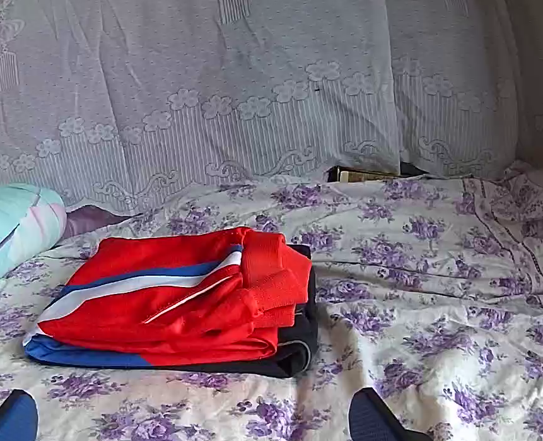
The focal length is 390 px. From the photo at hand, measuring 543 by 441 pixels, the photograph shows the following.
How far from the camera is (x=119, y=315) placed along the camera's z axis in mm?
300

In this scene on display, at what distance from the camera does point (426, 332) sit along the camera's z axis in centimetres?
34.4

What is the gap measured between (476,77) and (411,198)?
263mm

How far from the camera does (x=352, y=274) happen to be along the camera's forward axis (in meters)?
0.456

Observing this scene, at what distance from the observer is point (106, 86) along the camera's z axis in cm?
61.8

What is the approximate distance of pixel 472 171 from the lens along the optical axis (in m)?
0.590

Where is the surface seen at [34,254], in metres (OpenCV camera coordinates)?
(-0.386, 0.046, 0.549)

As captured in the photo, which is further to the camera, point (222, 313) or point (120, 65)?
point (120, 65)

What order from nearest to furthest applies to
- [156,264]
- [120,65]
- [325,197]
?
[156,264]
[325,197]
[120,65]

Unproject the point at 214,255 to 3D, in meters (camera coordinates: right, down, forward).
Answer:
(-0.055, 0.034, 0.371)

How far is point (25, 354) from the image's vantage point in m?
0.296

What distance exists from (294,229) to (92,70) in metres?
0.457

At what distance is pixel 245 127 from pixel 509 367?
48.1cm

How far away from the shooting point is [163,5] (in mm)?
588

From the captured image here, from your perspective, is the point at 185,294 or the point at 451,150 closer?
the point at 185,294

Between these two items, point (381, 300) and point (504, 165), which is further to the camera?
point (504, 165)

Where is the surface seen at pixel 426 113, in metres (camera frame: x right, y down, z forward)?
(0.251, -0.175, 0.573)

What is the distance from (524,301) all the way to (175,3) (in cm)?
68.3

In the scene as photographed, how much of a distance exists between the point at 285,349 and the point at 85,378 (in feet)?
0.545

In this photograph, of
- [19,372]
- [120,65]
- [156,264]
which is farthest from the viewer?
[120,65]

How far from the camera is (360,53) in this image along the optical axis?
0.555 m

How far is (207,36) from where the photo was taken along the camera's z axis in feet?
1.923

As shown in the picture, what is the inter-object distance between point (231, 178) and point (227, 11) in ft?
0.934
